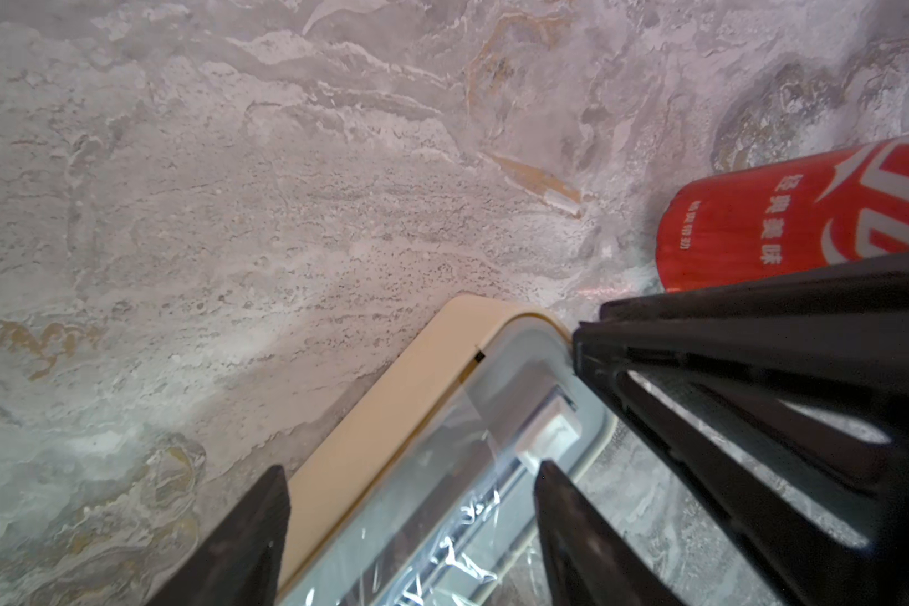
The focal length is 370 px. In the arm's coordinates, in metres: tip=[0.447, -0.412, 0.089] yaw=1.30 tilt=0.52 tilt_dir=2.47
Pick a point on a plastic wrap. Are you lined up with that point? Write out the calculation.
Plastic wrap: at (426, 546)
Where the gripper would land: (406, 460)
Gap right in the picture: about 0.006 m
Gap up in the picture: about -0.021 m
Picture right, in the arm's axes = (cos(yaw), sin(yaw)) = (cos(1.30), sin(1.30)) = (0.267, 0.964)
Picture up, in the arm's axes = (-sin(yaw), cos(yaw)) = (-0.964, 0.267)
Move = gap right * picture right + gap up * picture up = 0.006 * (0.267, 0.964) + (-0.021) * (-0.964, 0.267) = (0.022, 0.000) m
Target = tip + move = (0.447, -0.412) + (0.022, 0.000) = (0.469, -0.412) m
Distance to move = sqrt(0.022^2 + 0.000^2) = 0.022 m
Lined up (within 0.02 m)? 0.022 >= 0.02, so no
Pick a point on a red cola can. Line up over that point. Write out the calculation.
Red cola can: at (851, 204)
Where the gripper would land: (406, 460)
Gap right in the picture: about 0.137 m
Gap up in the picture: about 0.069 m
Picture right, in the arm's axes = (cos(yaw), sin(yaw)) = (cos(1.30), sin(1.30)) = (0.267, 0.964)
Picture up, in the arm's axes = (-sin(yaw), cos(yaw)) = (-0.964, 0.267)
Move = gap right * picture right + gap up * picture up = 0.137 * (0.267, 0.964) + 0.069 * (-0.964, 0.267) = (-0.030, 0.150) m
Target = tip + move = (0.447, -0.412) + (-0.030, 0.150) = (0.417, -0.262) m
Distance to move = sqrt((-0.030)^2 + 0.150^2) = 0.153 m
Lined up to begin with (within 0.02 m)? 0.153 >= 0.02, so no
